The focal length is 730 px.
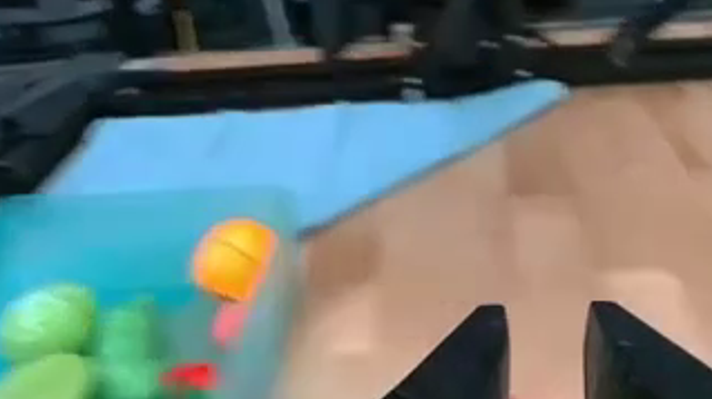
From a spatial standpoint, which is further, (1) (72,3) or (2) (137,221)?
(1) (72,3)

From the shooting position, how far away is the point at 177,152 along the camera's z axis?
2.188ft

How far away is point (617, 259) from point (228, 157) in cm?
34.7

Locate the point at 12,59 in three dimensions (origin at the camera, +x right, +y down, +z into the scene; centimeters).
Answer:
(-142.9, -59.4, 334.8)

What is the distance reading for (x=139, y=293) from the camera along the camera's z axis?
0.49 metres

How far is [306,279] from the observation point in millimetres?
481

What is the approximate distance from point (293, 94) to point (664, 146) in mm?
361

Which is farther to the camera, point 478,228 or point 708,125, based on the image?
point 708,125

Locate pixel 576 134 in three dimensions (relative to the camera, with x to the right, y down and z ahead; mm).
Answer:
(193, -57, 610)

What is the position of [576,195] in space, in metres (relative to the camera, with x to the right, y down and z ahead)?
(0.165, -0.003, 0.523)

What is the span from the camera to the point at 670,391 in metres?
0.07

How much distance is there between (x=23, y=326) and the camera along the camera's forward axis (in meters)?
0.41

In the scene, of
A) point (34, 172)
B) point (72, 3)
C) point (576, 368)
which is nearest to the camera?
point (576, 368)

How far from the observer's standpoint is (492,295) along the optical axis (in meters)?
0.44

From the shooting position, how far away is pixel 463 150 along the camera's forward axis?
1.981 feet

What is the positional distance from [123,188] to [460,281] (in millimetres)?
306

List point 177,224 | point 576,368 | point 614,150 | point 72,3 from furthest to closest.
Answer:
point 72,3
point 614,150
point 177,224
point 576,368

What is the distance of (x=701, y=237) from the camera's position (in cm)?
45.7

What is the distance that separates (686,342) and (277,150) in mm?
387

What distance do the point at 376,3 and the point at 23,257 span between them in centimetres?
26.8

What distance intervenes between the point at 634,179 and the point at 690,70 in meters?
0.22

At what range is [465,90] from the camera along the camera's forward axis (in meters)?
0.70
